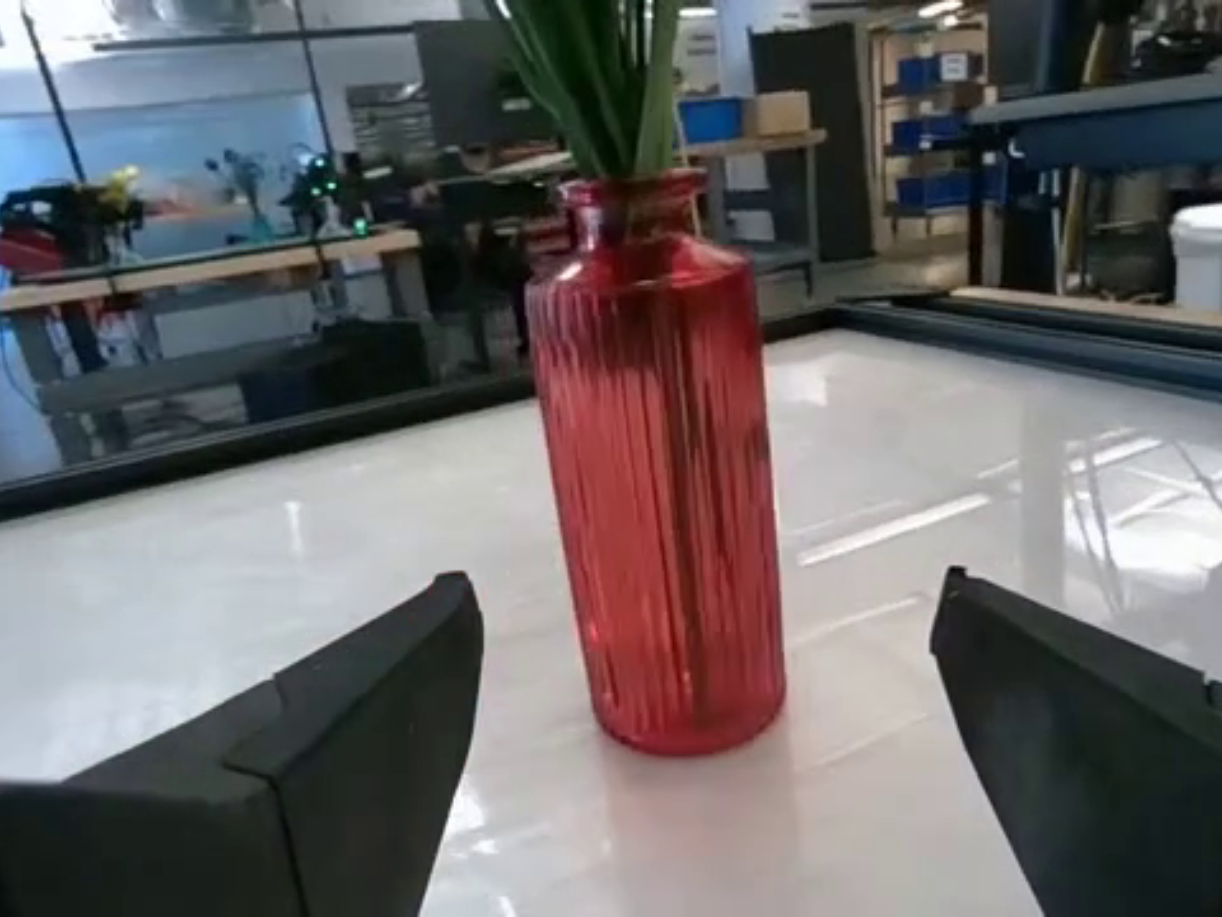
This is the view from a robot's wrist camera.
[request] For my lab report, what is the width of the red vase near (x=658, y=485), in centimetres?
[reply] The real-world width of the red vase near (x=658, y=485) is close to 4.8cm.
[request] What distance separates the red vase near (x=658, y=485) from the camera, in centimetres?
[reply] The red vase near (x=658, y=485) is at a depth of 17.7cm.
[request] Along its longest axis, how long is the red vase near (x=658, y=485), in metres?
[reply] The maximum extent of the red vase near (x=658, y=485) is roughly 0.129m.
